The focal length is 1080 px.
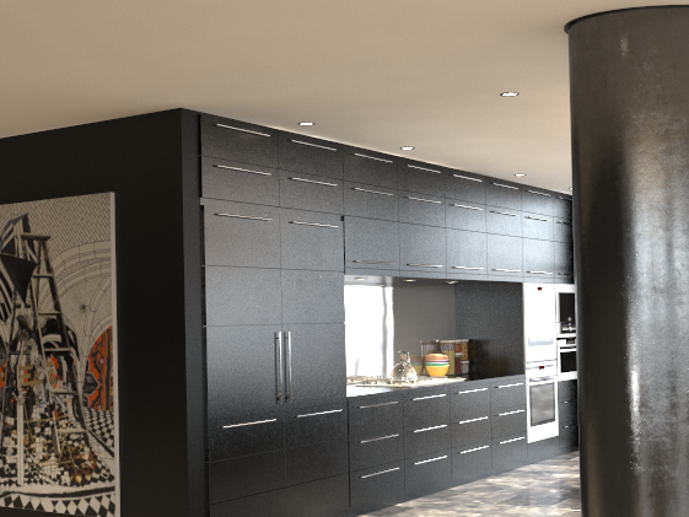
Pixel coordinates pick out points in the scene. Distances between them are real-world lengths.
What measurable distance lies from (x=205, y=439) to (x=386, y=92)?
2143 mm

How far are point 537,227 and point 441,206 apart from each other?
1.83m

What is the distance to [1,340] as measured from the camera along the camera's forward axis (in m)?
6.71

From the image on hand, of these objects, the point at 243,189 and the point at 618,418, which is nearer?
the point at 618,418

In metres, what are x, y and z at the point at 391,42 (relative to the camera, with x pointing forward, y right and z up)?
(4.71, 0.20, 0.93)

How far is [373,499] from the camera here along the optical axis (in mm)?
7404

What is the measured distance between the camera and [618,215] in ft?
14.0

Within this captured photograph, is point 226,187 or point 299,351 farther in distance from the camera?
point 299,351

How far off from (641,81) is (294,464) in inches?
135

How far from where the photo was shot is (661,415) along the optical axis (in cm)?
417

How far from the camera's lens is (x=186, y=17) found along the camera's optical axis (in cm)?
427

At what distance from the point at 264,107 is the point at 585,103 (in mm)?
2213

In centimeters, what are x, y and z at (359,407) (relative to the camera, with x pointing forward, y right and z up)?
(728, 10, -100)

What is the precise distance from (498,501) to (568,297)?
328 centimetres

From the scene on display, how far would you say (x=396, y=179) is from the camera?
7.87m

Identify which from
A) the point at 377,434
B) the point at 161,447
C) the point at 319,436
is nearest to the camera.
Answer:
the point at 161,447

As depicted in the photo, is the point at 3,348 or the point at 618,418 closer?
the point at 618,418

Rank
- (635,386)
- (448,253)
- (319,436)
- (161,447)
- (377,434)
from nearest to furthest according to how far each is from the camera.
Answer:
(635,386) < (161,447) < (319,436) < (377,434) < (448,253)

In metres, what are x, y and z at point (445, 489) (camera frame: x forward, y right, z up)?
(8.28, 0.78, -1.78)

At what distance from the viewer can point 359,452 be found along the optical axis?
23.9ft

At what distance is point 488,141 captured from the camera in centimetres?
741

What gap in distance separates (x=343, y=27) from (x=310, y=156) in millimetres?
2536

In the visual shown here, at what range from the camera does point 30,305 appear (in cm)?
658
